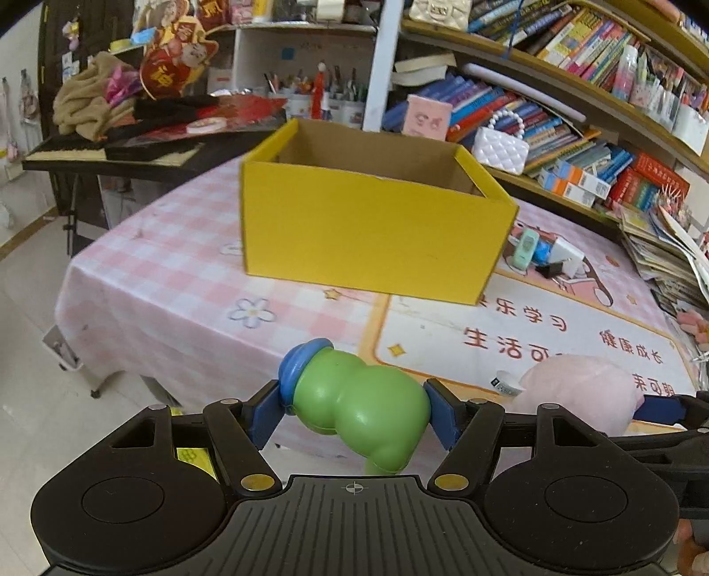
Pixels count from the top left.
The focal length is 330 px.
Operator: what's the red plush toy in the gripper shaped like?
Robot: it's green, not red, with a rounded, lumpy shape
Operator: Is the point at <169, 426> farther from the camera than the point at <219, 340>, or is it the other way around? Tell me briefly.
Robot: Probably the point at <219, 340>.
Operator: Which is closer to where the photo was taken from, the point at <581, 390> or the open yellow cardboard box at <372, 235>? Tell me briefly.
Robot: It looks like the point at <581, 390> is nearer.
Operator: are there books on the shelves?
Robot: yes
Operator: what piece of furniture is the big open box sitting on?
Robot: table
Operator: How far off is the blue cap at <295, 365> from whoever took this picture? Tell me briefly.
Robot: Looks like 13.4 cm.
